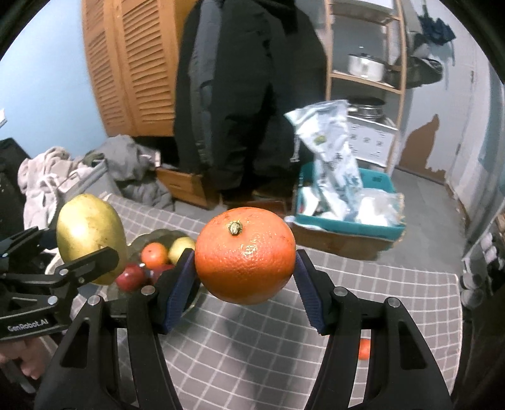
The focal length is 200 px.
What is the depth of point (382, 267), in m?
0.33
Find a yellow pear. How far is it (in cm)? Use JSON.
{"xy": [88, 225], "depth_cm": 11.0}
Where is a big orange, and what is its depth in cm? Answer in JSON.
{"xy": [246, 249], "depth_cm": 9.2}
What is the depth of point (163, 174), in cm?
100.6
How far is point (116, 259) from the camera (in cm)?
12.0
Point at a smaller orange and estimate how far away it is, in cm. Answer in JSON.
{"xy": [155, 254], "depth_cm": 38.3}
